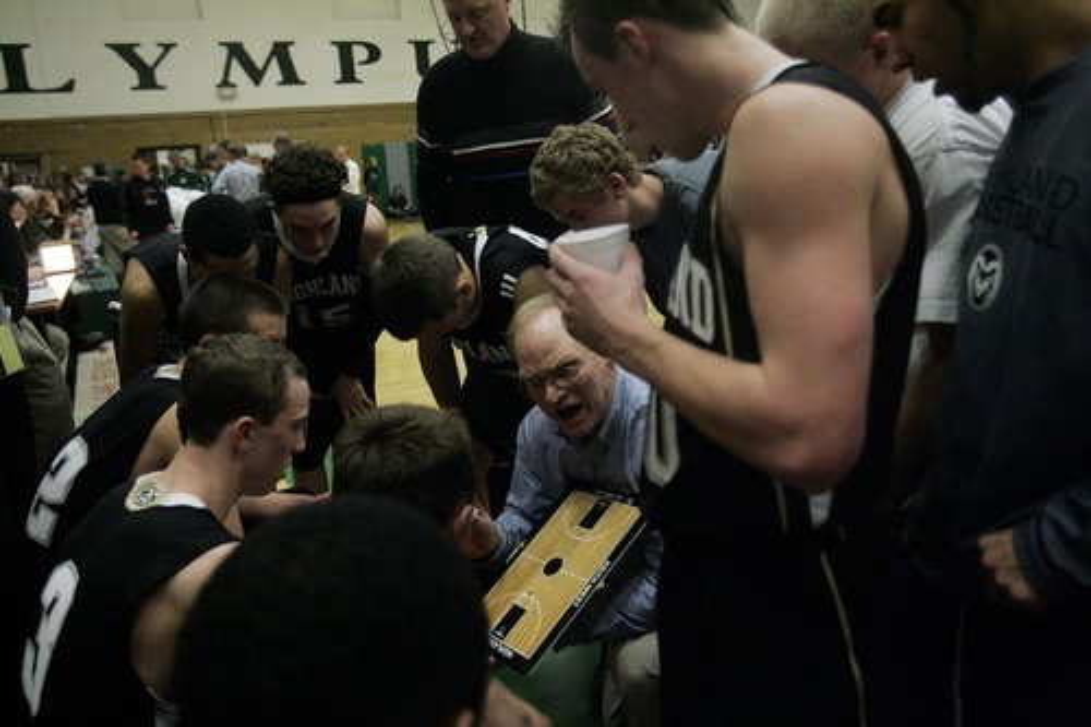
camera depth of the clipboard at <557, 573>: 2.3 m
closest between the coach's glasses at <550, 378> and the black basketball jersey at <729, 330>: the black basketball jersey
depth to the spot at <832, 625>: 1.6 m
the spot at <963, 142> depth: 1.9 m
the spot at <1020, 38> z-depth: 1.6 m
spatial distance the black basketball jersey at <729, 330> to the spot at <1020, 38>: 0.5 m
